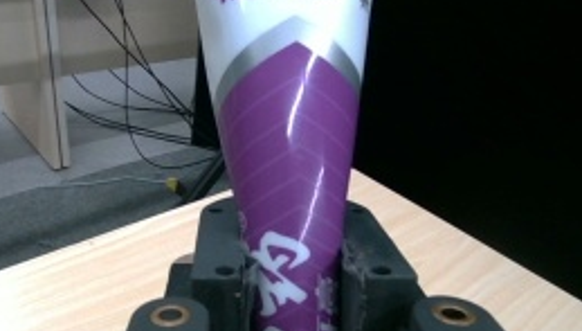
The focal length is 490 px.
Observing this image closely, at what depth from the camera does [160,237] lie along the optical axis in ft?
1.349

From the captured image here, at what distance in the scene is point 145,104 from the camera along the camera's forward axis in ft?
6.811

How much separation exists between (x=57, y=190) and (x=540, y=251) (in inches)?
53.57

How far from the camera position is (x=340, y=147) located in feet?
0.274

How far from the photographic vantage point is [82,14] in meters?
1.459

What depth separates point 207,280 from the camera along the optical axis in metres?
0.071

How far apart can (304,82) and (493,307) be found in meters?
0.379

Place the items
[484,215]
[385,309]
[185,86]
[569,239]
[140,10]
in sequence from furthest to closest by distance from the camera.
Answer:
[185,86], [140,10], [484,215], [569,239], [385,309]

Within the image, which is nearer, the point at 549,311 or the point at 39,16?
the point at 549,311

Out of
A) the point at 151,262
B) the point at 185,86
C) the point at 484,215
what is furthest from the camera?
the point at 185,86

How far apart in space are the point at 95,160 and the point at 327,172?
176.0 centimetres

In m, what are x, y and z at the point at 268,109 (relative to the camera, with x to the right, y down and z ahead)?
(-0.004, -0.009, 0.082)

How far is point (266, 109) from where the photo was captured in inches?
3.22

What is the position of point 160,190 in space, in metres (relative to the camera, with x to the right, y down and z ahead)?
(-0.445, 0.084, 1.626)

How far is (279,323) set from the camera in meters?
0.080

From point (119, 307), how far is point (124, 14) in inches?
55.66

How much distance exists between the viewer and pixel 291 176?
0.081 metres

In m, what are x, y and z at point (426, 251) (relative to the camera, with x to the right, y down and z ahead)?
(0.121, 0.078, 0.453)

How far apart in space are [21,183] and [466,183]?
133.8 centimetres

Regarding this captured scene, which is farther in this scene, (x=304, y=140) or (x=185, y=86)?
(x=185, y=86)

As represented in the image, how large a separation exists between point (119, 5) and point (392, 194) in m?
1.298

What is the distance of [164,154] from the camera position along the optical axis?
1.819 meters
